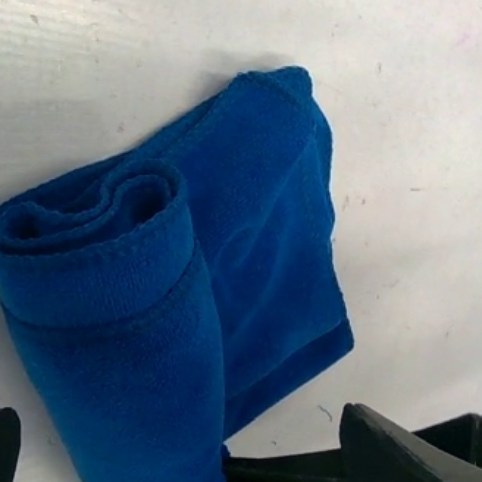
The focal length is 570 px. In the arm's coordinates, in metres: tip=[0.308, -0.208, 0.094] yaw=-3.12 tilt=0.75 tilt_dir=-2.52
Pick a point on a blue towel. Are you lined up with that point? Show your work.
Blue towel: at (171, 299)
Going straight down, the gripper lands at: (119, 363)
Offset right in the picture ≈ 0.016 m
Offset up in the picture ≈ 0.018 m
Picture right, in the arm's axes = (cos(yaw), sin(yaw)) = (cos(-3.12), sin(-3.12)) = (-1.000, -0.022)
Picture up, in the arm's axes = (-sin(yaw), cos(yaw)) = (0.022, -1.000)
Move = offset right × picture right + offset up × picture up = 0.016 × (-1.000, -0.022) + 0.018 × (0.022, -1.000) = (-0.016, -0.018) m
Target = tip + move = (0.308, -0.208) + (-0.016, -0.018) = (0.292, -0.226) m
Distance to move = √((-0.016)² + (-0.018)²) = 0.024 m
Lined up (within 0.02 m)? 0.024 ≥ 0.02, so no
